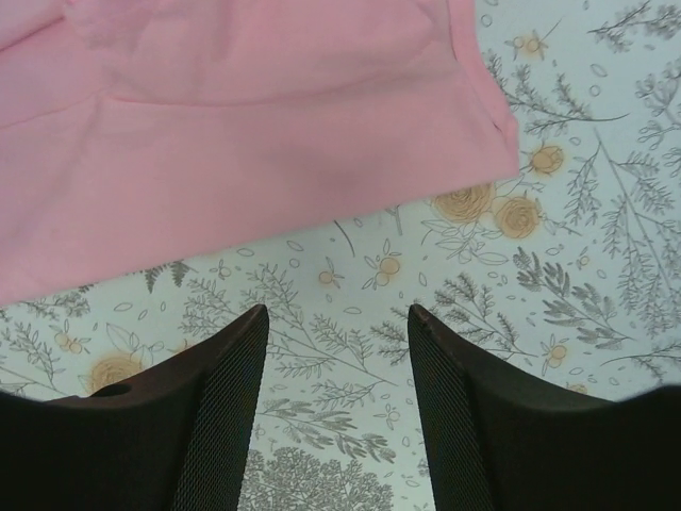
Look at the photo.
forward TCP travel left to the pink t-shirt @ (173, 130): 0.136 metres.
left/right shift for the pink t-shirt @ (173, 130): Left by 0.098 metres.
